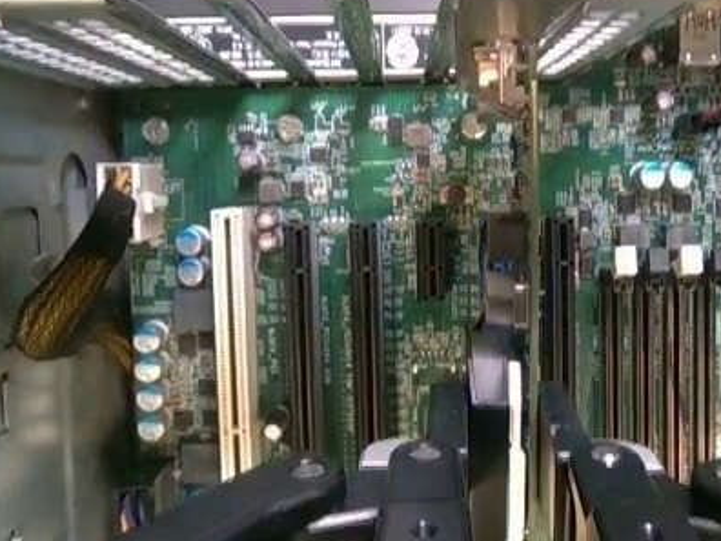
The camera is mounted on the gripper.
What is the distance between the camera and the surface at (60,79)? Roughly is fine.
8 inches
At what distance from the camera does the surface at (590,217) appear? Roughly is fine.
9 inches
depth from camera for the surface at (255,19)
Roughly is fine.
5 inches
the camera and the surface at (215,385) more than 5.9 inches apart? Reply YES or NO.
YES
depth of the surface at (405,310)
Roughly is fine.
9 inches
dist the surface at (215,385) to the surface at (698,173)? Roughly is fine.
7 inches
